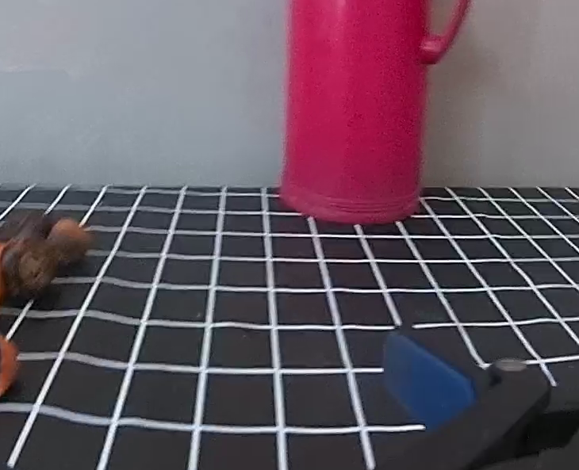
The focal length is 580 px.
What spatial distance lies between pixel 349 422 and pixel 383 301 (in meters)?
0.126

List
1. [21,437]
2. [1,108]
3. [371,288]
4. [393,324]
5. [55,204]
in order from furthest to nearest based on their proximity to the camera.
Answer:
[1,108], [55,204], [371,288], [393,324], [21,437]

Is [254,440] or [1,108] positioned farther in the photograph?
[1,108]

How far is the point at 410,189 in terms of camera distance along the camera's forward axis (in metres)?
0.518

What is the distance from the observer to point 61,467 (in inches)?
8.83

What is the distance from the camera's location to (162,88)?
0.565 metres

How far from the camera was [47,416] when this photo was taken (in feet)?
0.830

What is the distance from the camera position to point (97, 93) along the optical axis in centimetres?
56.0

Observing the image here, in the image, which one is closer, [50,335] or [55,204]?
[50,335]

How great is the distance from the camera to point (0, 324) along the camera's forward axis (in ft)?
1.059

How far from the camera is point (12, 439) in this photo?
0.766 feet

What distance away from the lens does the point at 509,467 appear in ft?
0.209

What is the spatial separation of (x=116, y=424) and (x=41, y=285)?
0.126 metres

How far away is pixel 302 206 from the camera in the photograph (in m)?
0.523

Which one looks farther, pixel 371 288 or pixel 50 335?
pixel 371 288

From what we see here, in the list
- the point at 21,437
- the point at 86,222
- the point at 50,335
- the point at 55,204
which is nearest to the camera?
the point at 21,437

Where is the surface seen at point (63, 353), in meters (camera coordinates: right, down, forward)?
(-0.120, 0.066, 0.300)

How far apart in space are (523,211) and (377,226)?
0.166 metres

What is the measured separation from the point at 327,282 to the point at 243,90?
25.2 cm

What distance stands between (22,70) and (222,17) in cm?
21.3

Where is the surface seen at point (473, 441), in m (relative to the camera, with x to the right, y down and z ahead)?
(0.025, 0.027, 0.071)

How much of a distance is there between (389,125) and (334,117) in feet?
0.153

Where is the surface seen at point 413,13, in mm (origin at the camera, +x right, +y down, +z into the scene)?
(107, -179, 457)
